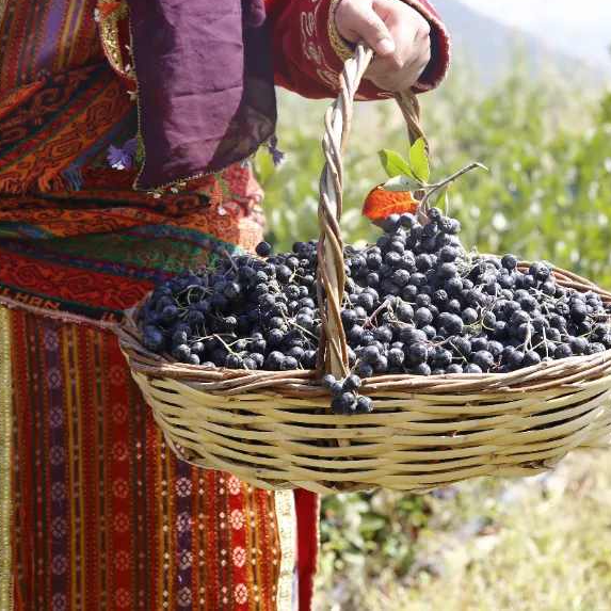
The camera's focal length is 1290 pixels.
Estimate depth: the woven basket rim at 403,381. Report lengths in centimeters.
103.5 cm

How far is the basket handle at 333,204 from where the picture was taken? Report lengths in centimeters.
107.0 cm

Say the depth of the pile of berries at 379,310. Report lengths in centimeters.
114.3 cm

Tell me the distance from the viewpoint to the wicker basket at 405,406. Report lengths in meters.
1.038 m

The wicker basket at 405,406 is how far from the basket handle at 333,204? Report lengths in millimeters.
178 mm

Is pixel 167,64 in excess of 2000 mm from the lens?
No

